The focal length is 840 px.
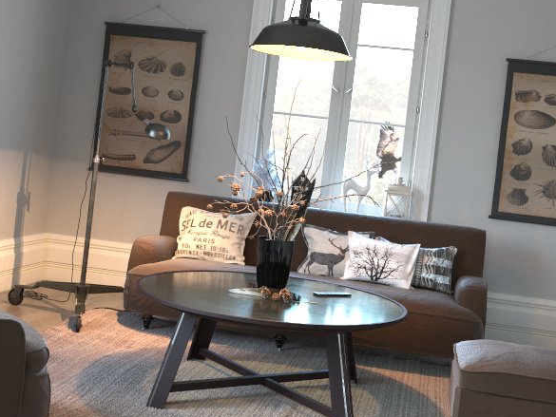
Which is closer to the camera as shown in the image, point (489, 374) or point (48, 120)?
point (489, 374)

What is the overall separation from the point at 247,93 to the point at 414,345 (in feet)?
7.79

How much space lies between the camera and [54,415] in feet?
11.5

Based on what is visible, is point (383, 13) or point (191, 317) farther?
point (383, 13)

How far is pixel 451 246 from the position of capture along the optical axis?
5.40 metres

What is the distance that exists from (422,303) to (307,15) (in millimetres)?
1780

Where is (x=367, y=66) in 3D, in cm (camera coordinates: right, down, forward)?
(65, -104, 610)

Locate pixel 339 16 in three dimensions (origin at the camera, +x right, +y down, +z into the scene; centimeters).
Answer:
(45, -141, 611)

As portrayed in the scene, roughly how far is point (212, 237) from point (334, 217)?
2.65 ft

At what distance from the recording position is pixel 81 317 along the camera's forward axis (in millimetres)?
5150

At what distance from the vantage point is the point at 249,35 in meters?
6.20

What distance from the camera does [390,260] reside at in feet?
16.9

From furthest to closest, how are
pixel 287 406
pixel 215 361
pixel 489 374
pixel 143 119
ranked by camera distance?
pixel 143 119 → pixel 215 361 → pixel 287 406 → pixel 489 374

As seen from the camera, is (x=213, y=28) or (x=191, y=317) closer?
(x=191, y=317)

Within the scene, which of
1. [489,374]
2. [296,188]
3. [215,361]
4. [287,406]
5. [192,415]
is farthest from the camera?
[296,188]

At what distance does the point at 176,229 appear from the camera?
5.70m

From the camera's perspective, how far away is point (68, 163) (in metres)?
6.50

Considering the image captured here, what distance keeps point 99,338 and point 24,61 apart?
2.18 meters

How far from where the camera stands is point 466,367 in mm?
3473

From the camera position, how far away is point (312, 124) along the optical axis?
619 cm

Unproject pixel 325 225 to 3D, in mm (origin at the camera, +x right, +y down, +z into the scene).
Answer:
(313, 110, 5545)

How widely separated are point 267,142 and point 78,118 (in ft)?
4.86

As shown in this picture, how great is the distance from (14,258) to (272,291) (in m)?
2.68
